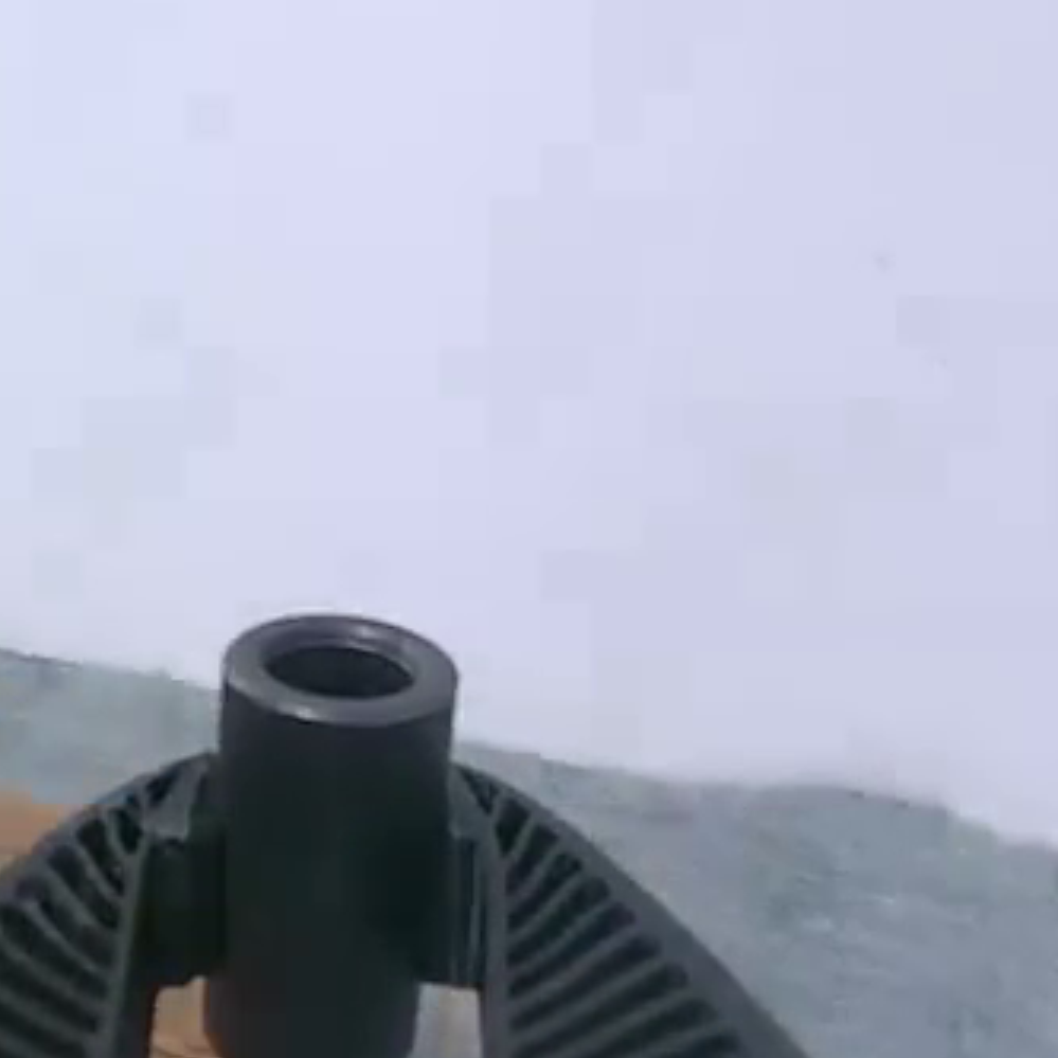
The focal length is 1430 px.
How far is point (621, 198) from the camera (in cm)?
35.8
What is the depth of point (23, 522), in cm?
40.2
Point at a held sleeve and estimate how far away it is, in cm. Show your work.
Pixel: (335, 846)
Edge pixels: (223, 848), (448, 866)
Apparent size = √((448 − 223)² + (866 − 848)²) = 226 px
Physical size ≈ 1.8 cm
Depth = focal length × physical size / apparent size = 1430 × 1.8 / 226 = 11.4 cm
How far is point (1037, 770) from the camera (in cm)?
39.9
